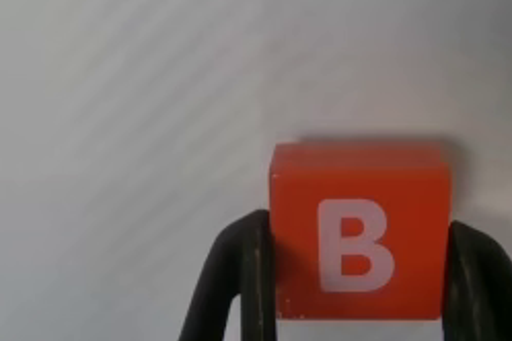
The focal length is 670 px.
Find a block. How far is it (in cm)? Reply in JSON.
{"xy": [360, 190], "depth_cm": 11.2}
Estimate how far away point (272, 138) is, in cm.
13.1
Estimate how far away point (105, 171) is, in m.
0.137
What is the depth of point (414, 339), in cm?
15.0
